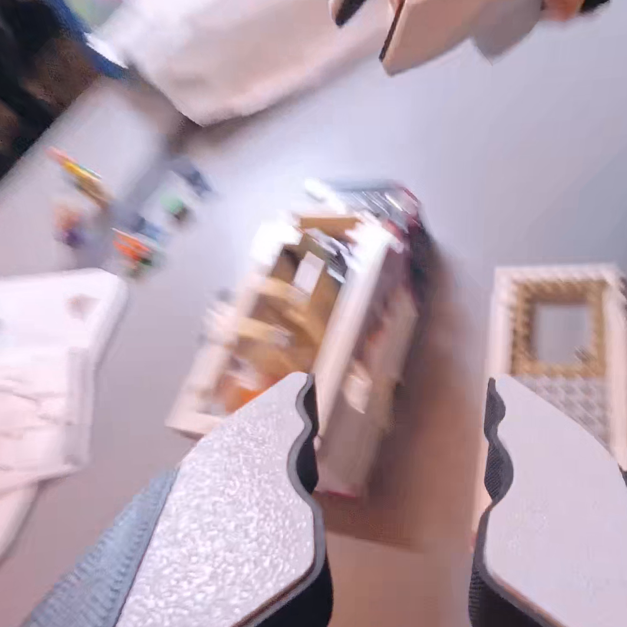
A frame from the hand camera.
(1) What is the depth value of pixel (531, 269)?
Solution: Close to 26.6 centimeters.
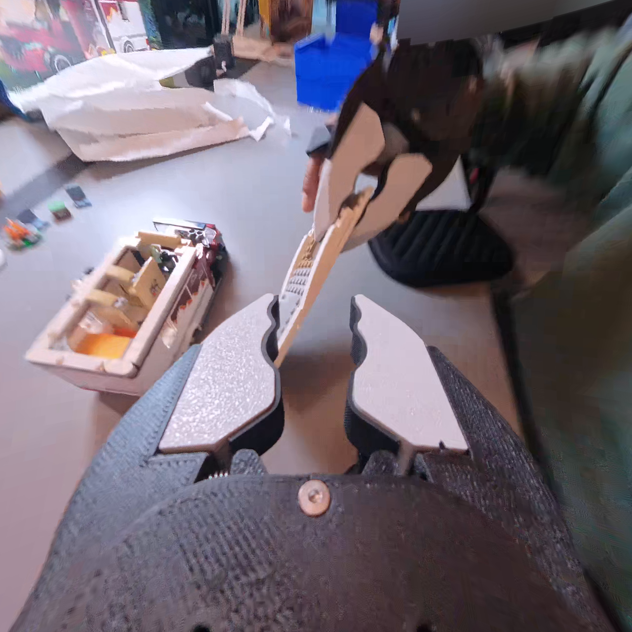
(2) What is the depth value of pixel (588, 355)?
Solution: Close to 19.4 centimeters.
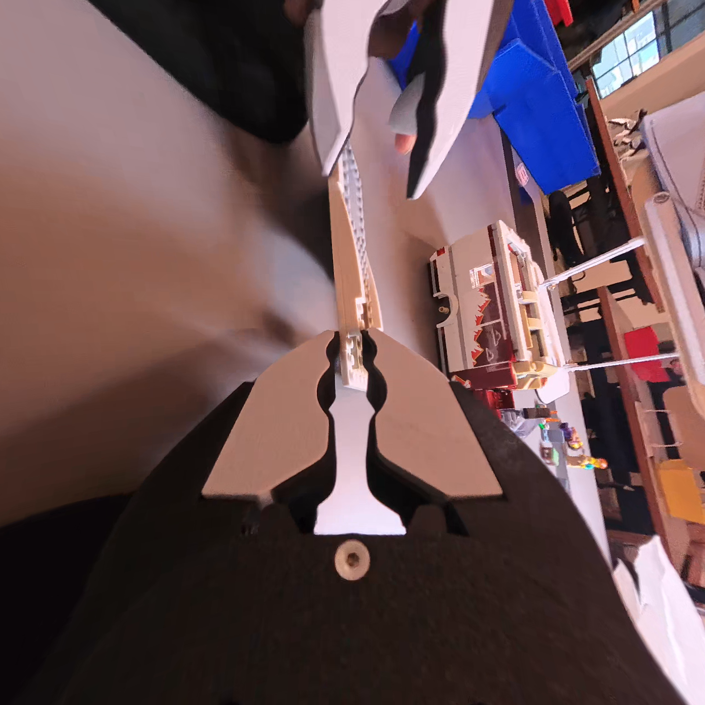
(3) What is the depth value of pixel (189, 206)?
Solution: Close to 14.0 centimeters.
